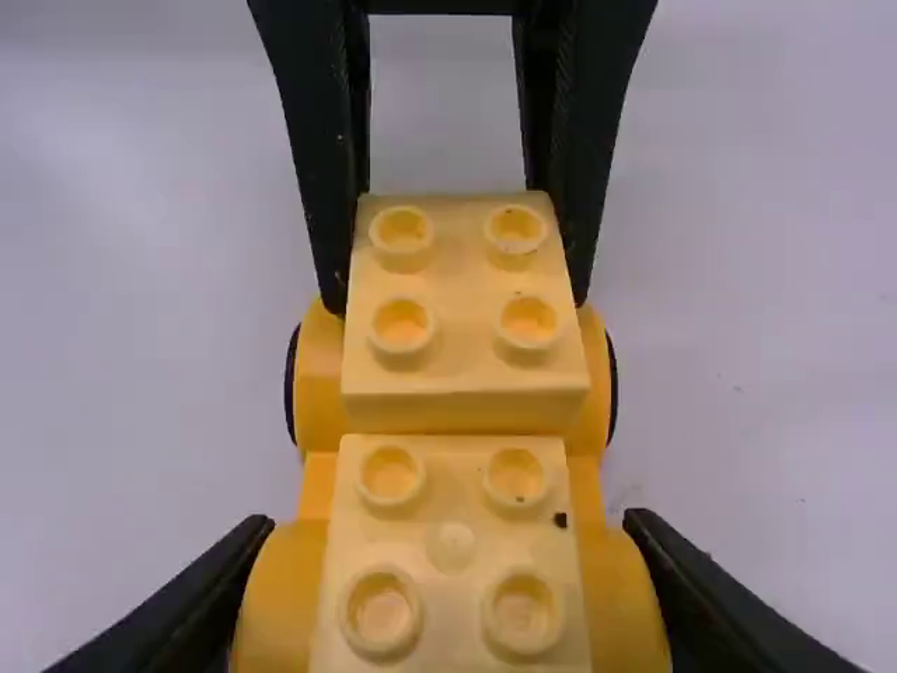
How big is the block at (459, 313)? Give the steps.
Physical size ≈ 3.3 cm
Edge pixels: (348, 313), (575, 313)
Size in pixels = 575 − 348 = 227 px
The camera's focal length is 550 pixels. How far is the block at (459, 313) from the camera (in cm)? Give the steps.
Depth = focal length × physical size / size in pixels = 550 × 3.3 / 227 = 8.0 cm
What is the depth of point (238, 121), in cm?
19.8
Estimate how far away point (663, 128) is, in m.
0.195
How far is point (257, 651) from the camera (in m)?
0.068
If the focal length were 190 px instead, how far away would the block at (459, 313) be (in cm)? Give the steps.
Depth = focal length × physical size / size in pixels = 190 × 3.3 / 227 = 2.8 cm
